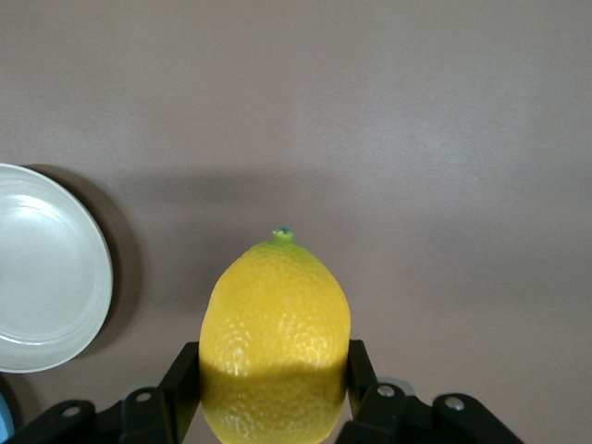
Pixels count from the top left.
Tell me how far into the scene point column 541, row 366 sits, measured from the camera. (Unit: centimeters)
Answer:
34.0cm
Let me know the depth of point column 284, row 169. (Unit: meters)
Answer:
0.324m
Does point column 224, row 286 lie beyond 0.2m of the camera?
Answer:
nope
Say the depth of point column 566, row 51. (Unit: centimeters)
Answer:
29.9cm
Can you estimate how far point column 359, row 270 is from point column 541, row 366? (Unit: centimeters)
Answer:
20.0cm
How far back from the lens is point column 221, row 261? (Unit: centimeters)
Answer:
34.0cm
